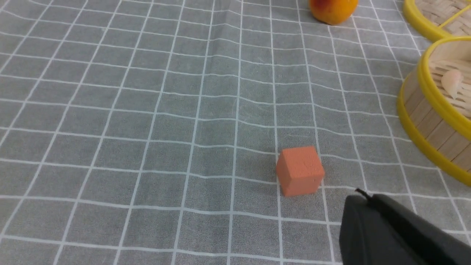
Query: Can you tell whether the orange cube is broader than 2 cm? (Y/N)
Result: Y
